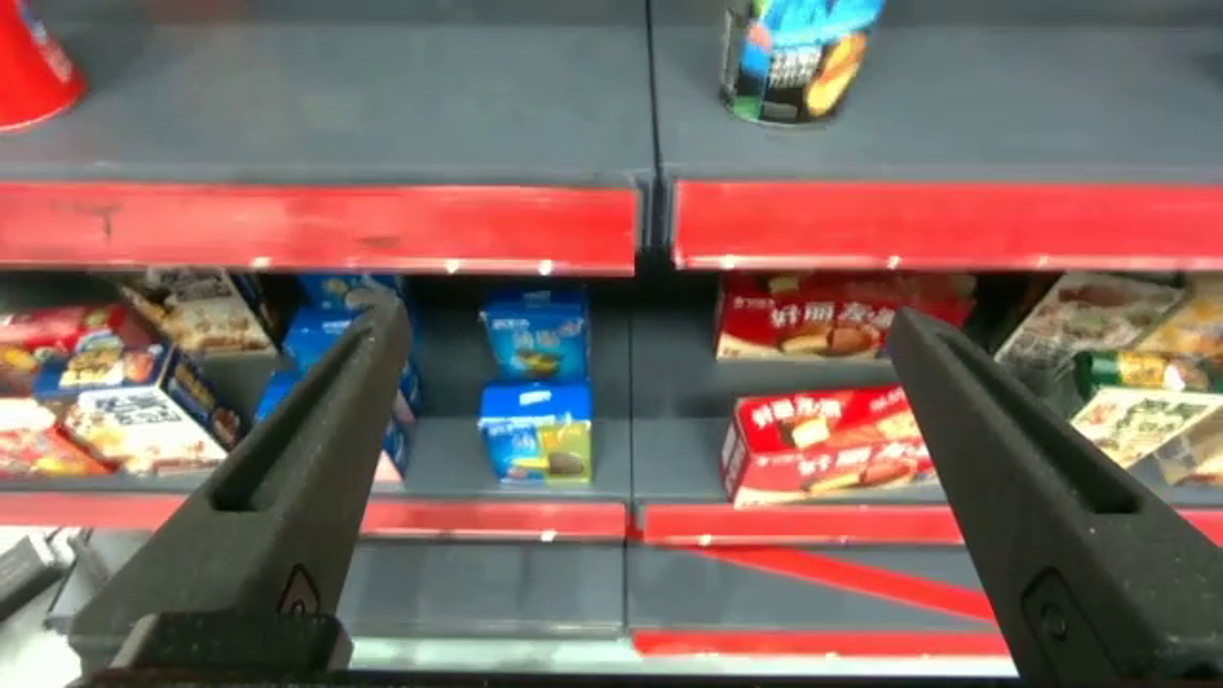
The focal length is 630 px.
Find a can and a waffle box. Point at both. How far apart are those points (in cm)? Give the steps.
Can: pixel (792, 39), depth ≈ 28.3 cm
Waffle box: pixel (816, 446), depth ≈ 56.7 cm
Gap in the image plane ≈ 25.6 cm
Depth gap = 56.7 - 28.3 = 28.4 cm
Distance = √(gap in the image plane² + depth gap²) = √(25.6² + 28.4²) = 38.2 cm
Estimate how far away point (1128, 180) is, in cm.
29.7
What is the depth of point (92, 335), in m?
0.651
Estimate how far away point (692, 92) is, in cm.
34.1
